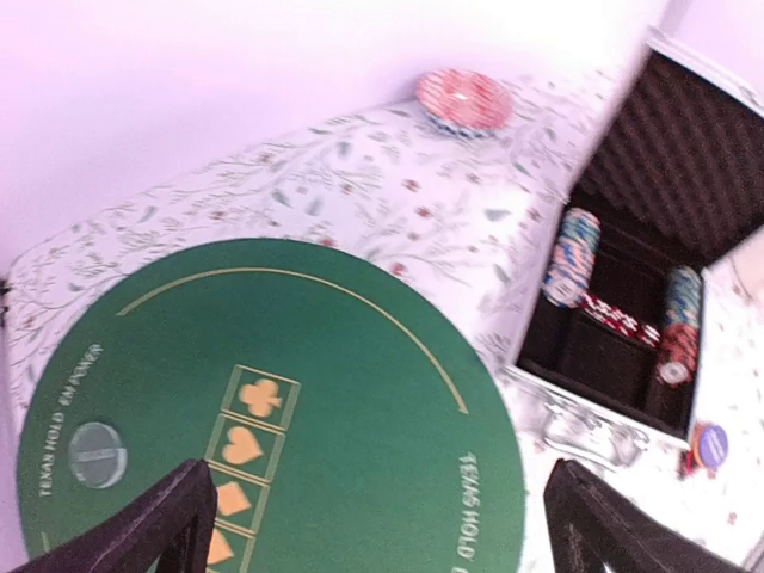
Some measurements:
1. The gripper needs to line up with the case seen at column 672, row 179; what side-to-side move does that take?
28.1cm right
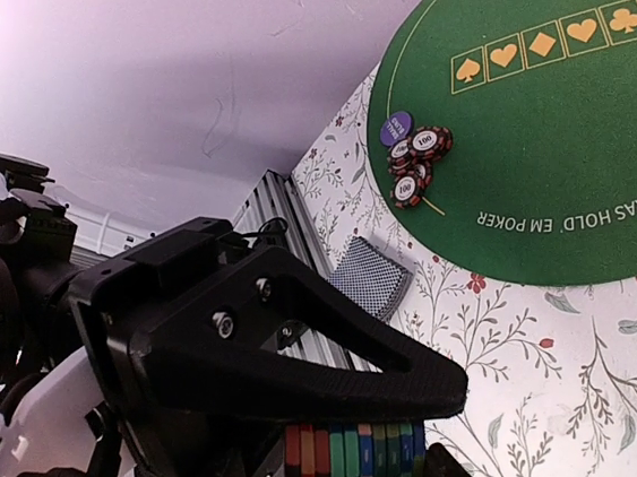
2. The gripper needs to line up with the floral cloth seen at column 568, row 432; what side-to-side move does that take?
16.9cm right
